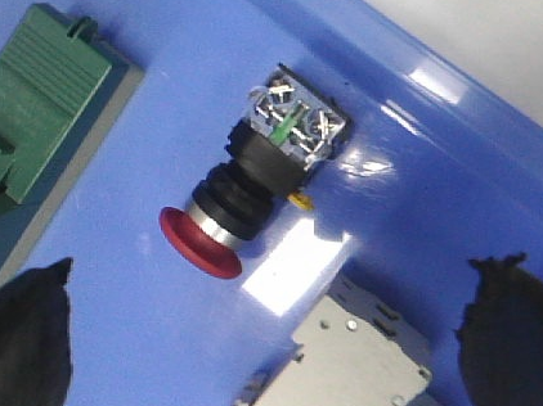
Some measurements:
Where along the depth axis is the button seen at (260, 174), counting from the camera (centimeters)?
About 22.8 cm
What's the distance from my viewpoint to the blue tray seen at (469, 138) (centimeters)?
About 22.0 cm
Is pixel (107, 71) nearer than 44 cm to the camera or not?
Yes
